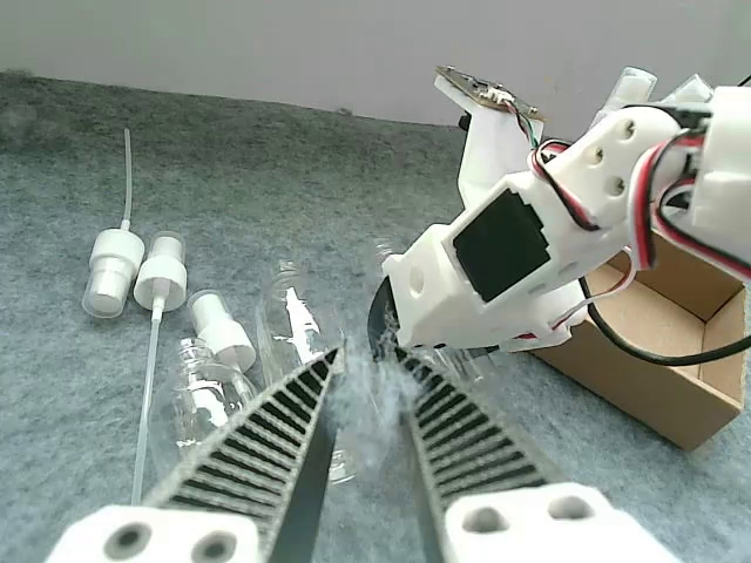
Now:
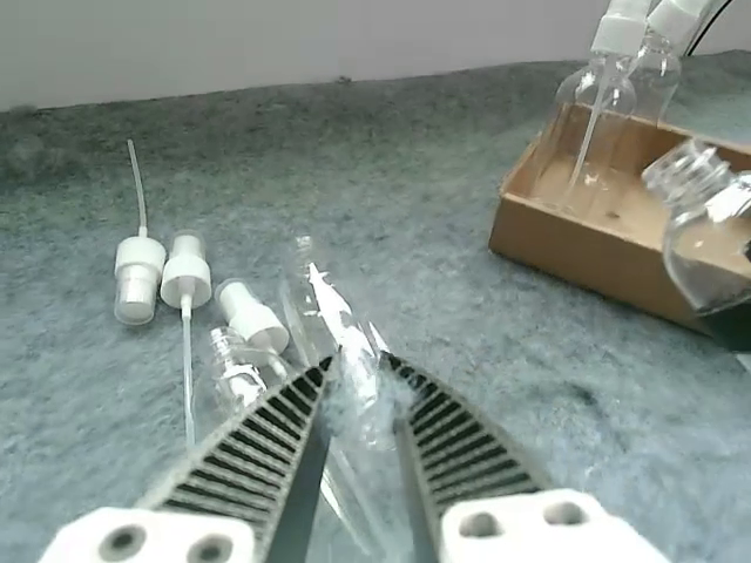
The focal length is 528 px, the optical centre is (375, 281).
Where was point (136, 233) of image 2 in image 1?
[118, 226]
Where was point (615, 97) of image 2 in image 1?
hidden
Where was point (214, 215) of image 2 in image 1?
[198, 219]
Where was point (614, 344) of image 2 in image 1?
[558, 417]
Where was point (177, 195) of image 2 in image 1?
[165, 193]
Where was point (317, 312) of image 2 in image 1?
[287, 338]
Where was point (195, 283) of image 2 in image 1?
[170, 286]
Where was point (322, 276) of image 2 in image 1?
[299, 303]
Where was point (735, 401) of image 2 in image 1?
[659, 490]
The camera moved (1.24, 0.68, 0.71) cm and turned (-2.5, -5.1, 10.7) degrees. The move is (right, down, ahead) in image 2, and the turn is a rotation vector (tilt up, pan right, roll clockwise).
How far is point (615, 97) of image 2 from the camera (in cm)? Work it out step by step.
In image 1: hidden, so can't triangulate
Depth: about 27.9 cm
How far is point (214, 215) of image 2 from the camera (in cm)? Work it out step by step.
In image 1: (198, 219)
Lens distortion: small
Corrected for the turn = (198, 219) rotated by (2.5, 5.1, -10.7) degrees = (238, 227)
Disparity in x = 238 - 214 = 24 px
Pixels from centre = 238 - 375 = -137 px
Depth = (focal length * move right - pixels from centre * move ahead) / disparity = (528 * 1.24 - (-137) * 0.71) / 24 = (654.72 - (-97.27)) / 24 = 751.99 / 24 = 31.3 cm
